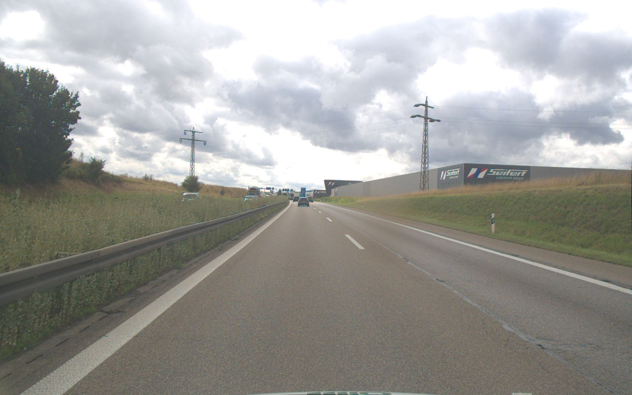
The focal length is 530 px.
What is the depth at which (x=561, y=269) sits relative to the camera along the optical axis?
11805mm

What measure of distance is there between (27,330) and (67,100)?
41.5 m

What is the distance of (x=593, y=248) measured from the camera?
640 inches

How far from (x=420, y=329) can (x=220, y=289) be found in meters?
3.83

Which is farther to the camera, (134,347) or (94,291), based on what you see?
(94,291)

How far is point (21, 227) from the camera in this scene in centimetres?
691

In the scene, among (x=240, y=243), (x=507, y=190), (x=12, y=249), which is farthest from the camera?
(x=507, y=190)

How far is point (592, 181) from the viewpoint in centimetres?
2663

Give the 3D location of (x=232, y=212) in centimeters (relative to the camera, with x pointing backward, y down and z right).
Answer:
(-2276, 73, -381)

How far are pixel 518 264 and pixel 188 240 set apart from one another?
788cm

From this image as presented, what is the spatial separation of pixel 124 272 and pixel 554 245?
47.6ft

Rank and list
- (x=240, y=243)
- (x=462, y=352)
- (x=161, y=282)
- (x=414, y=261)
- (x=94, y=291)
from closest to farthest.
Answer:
1. (x=462, y=352)
2. (x=94, y=291)
3. (x=161, y=282)
4. (x=414, y=261)
5. (x=240, y=243)

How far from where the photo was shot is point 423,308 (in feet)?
24.2

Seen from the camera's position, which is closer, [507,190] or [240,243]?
[240,243]

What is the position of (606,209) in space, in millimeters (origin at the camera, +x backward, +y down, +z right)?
(-20597, 557, 11073)

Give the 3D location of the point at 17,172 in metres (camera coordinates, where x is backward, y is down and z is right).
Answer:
(-39.37, -1.50, -22.50)

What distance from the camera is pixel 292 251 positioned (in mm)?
15017

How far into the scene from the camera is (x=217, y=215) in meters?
17.6

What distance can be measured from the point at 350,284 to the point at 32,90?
4007 centimetres

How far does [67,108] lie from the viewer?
140 feet

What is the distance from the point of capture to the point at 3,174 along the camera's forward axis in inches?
1501

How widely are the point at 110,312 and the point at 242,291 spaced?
2.19m
